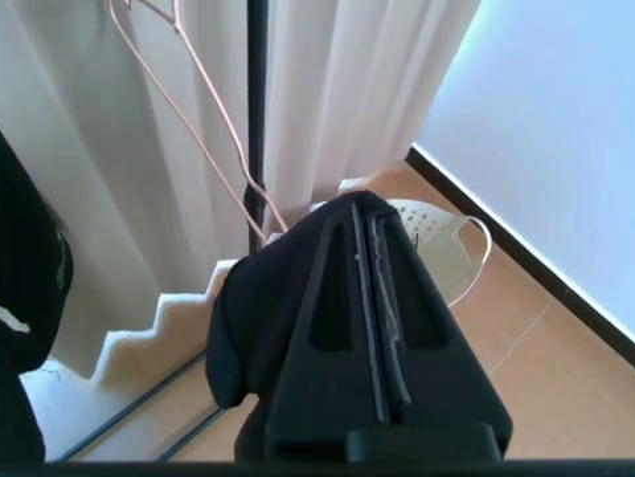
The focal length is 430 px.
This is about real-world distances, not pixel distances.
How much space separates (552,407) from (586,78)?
38.54 inches

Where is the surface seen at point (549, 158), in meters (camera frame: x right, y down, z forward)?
(0.701, -0.242, 1.276)

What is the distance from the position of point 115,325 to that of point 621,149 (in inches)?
57.89

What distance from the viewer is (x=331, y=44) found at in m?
0.891

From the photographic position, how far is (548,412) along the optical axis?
1322 mm

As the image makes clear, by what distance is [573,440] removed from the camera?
1.285 meters

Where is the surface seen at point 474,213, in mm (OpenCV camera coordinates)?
(597, -94, 1624)

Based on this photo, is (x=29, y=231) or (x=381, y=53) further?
(x=381, y=53)

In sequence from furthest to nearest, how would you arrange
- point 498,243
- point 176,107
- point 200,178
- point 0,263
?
point 498,243 → point 200,178 → point 176,107 → point 0,263

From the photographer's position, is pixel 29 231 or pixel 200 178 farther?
pixel 200 178

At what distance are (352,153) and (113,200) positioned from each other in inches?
30.16

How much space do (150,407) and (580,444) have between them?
1.282 m

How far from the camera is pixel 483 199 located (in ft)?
5.126

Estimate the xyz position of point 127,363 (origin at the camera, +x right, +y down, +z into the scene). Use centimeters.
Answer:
(-56.1, 37.0, 128.5)

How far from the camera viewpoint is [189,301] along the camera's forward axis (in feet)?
4.628

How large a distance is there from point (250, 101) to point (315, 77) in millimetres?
500

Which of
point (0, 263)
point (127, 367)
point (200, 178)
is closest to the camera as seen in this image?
point (0, 263)

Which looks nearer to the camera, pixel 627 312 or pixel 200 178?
pixel 200 178

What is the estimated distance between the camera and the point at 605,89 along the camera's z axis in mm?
1058

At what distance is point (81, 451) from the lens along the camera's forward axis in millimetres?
1148

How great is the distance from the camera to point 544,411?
52.09 inches

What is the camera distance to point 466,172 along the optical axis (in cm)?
156.0

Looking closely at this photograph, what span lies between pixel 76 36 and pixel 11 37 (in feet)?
0.252
